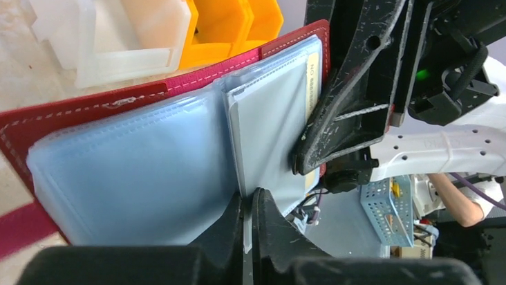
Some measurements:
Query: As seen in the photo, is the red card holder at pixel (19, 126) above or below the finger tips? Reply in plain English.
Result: In the photo, the red card holder at pixel (19, 126) is above the finger tips.
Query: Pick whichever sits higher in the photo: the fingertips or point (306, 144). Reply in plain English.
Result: Point (306, 144) is higher in the photo.
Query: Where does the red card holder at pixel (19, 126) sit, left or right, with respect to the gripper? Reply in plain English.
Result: Relative to the gripper, the red card holder at pixel (19, 126) is on the left.
